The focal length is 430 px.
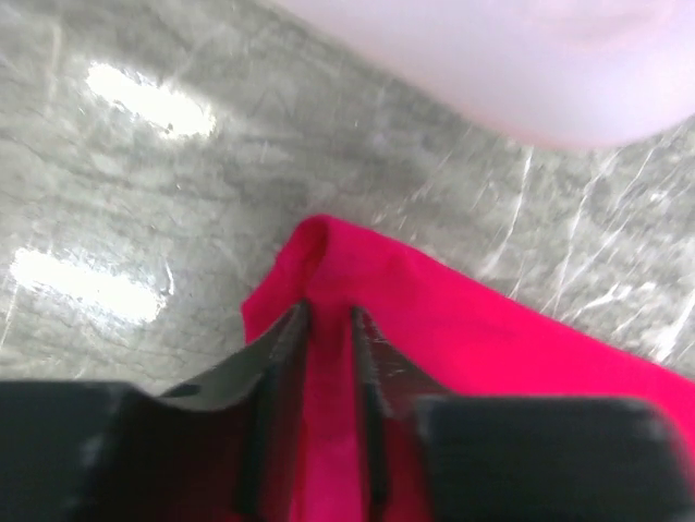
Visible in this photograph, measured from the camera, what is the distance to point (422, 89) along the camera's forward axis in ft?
0.521

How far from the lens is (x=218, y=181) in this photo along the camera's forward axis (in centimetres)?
14.7

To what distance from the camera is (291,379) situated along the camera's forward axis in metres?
0.096

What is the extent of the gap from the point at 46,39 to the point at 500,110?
0.156 m

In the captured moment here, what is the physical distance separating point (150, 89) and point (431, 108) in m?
0.099

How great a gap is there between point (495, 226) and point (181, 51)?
13.4cm

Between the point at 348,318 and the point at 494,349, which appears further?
the point at 494,349

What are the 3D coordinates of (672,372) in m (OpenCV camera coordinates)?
(0.172, 0.059, 0.223)

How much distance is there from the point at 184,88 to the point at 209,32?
2.0 cm

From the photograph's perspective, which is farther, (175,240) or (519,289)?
(519,289)

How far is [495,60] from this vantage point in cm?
16.0

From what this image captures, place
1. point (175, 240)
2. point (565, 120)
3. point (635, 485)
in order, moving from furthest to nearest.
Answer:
point (565, 120) → point (175, 240) → point (635, 485)

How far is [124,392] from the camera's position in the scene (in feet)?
0.109

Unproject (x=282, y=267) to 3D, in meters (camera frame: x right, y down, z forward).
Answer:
(-0.024, 0.002, 0.157)

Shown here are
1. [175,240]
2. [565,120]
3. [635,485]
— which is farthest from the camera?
[565,120]

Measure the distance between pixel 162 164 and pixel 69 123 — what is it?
1.15 inches

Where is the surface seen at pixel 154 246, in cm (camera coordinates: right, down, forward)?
(-6.7, -0.5, 14.7)

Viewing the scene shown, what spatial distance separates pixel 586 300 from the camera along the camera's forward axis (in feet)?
0.662

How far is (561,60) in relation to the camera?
166 mm

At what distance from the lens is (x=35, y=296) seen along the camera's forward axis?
0.461 feet

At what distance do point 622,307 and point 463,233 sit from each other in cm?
10.0

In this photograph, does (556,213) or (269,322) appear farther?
(556,213)

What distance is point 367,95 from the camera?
0.505 feet
